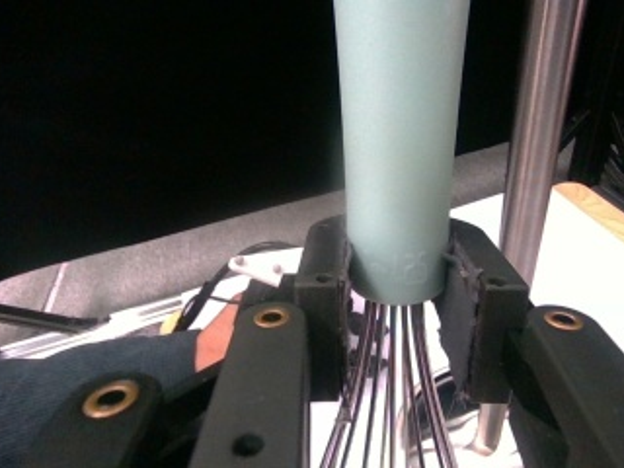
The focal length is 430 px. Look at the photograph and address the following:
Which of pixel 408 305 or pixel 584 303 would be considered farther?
pixel 584 303

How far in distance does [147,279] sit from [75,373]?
1231 millimetres

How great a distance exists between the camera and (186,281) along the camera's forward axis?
149.7 cm

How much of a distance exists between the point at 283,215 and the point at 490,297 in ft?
5.221

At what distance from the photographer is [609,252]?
0.441 metres

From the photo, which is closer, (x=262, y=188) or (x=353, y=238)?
(x=353, y=238)

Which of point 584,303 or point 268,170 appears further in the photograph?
point 268,170

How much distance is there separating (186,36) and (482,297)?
1141 mm

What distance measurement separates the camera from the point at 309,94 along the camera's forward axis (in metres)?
1.203

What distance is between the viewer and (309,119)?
49.28 inches

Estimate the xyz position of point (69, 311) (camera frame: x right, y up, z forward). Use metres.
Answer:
(-0.819, -0.262, 1.512)

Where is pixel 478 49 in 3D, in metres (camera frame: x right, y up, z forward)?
(0.522, 0.577, 1.279)

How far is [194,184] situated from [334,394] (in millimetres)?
1293

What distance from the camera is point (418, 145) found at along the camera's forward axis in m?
0.080

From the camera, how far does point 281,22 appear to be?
106.9cm

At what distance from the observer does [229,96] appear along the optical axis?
1.163 m

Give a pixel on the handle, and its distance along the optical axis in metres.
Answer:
[398, 147], 0.080 metres

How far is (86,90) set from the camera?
109.0 centimetres
